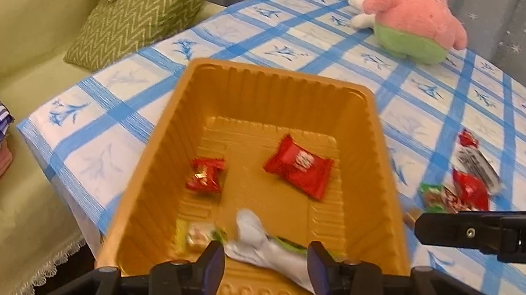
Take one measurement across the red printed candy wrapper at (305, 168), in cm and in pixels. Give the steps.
Actual span ≈ 6.1 cm
Edges: (276, 152), (327, 181)
Span in the image = √((327 - 276)² + (181 - 152)²) = 59 px
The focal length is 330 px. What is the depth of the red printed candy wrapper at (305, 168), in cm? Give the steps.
Distance = focal length · actual span / span in the image = 330 · 6.1 / 59 = 34.1 cm
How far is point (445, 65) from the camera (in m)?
0.605
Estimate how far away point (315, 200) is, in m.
0.324
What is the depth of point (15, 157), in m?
0.691
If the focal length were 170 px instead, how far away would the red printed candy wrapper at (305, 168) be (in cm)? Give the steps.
Distance = focal length · actual span / span in the image = 170 · 6.1 / 59 = 17.6 cm
